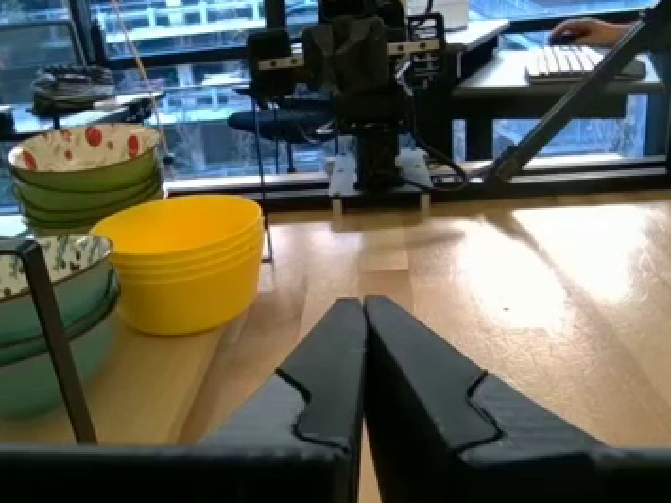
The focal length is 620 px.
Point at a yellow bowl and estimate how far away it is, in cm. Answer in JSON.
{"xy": [178, 229], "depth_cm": 45.5}
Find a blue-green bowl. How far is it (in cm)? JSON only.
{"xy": [10, 392], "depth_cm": 29.5}
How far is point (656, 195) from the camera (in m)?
0.722
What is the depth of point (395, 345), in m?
0.084
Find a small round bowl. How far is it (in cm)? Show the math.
Position in the image: (72, 150)
Edges: (8, 158), (155, 158)
Apparent size = 155 − 8 = 147 px
Physical size ≈ 11.2 cm
Depth = focal length × physical size / apparent size = 620 × 11.2 / 147 = 47.2 cm
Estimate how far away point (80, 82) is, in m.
2.408
